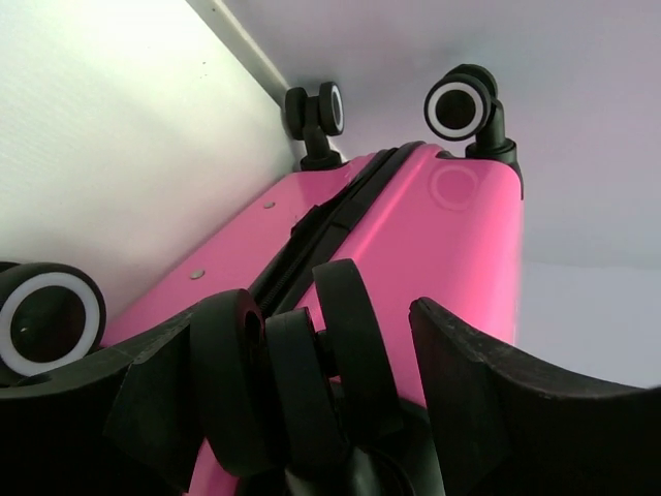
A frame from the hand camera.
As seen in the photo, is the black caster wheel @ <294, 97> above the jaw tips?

Yes

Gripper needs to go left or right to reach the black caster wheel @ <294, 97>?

Left

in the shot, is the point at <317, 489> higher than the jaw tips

No

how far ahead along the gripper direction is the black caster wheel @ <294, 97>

279 mm

